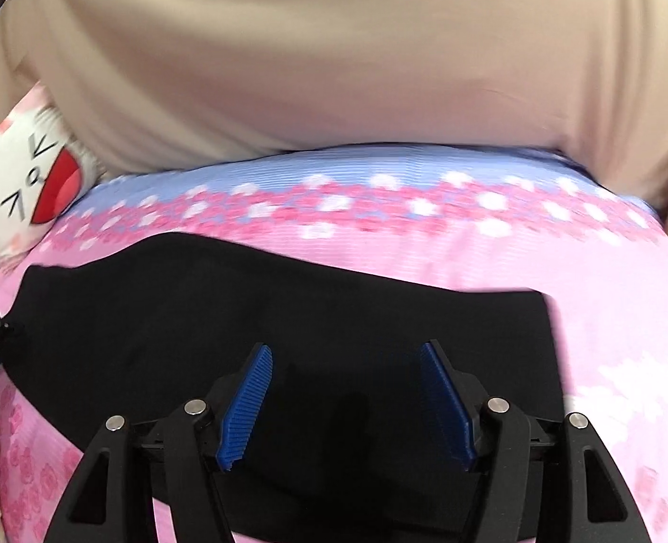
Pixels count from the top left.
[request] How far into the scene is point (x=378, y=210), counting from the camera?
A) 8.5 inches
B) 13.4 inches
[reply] B
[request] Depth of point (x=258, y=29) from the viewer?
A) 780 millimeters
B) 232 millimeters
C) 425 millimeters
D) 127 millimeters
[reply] B
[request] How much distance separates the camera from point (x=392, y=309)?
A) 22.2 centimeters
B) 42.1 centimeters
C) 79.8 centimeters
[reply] A
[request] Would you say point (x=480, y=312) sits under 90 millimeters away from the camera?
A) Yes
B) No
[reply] B
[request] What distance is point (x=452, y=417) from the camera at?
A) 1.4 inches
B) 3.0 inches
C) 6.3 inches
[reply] B
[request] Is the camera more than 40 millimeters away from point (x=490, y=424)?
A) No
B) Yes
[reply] B
